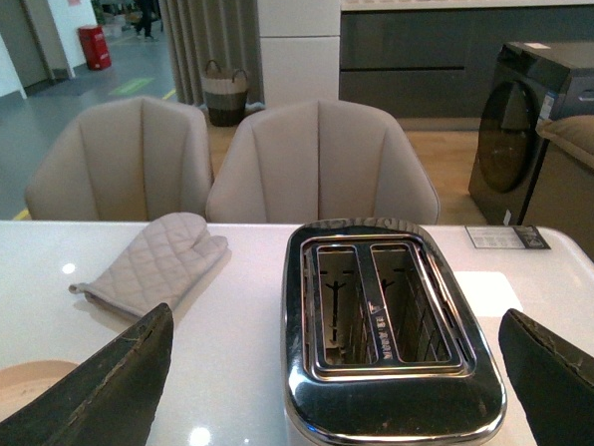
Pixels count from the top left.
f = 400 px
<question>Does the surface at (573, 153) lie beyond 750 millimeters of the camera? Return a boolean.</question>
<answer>True</answer>
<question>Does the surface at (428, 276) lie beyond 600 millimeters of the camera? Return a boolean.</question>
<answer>False</answer>
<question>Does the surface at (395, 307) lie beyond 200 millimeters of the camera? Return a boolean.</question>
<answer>True</answer>
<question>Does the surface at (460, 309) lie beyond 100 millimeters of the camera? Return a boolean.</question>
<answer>True</answer>
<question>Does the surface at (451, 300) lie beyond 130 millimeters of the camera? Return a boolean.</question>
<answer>True</answer>
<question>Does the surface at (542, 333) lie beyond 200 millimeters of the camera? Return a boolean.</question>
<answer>False</answer>
